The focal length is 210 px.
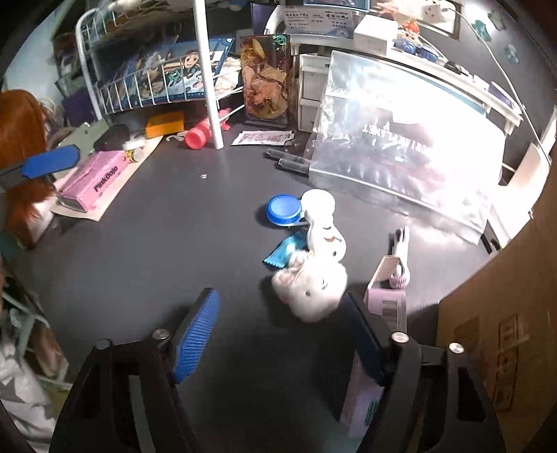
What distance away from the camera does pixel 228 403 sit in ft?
0.350

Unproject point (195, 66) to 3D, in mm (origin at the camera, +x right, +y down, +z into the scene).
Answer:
(-120, -248, 220)

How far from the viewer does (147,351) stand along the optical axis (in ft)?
0.202

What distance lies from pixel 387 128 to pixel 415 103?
0.048m

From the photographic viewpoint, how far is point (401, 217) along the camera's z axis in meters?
0.197

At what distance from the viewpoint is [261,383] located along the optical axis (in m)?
0.116

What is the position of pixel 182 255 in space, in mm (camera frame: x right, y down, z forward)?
(-83, 16, 175)

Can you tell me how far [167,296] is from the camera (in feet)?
0.500

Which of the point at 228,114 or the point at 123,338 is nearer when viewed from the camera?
the point at 123,338

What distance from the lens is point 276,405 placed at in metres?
0.106

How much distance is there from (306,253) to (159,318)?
124mm

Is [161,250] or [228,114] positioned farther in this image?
[228,114]

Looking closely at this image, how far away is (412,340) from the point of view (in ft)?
0.216

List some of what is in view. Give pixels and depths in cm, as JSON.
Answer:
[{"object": "dark counter", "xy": [174, 244], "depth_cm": 18.2}, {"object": "white pole", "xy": [209, 77], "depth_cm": 19.2}, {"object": "fluffy white plush toy", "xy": [313, 286], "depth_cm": 12.9}]

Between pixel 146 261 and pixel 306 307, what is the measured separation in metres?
0.147

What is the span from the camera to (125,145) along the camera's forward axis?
0.838 feet

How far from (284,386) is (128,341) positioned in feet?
0.411

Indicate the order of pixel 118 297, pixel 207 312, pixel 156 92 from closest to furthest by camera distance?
pixel 207 312 → pixel 118 297 → pixel 156 92
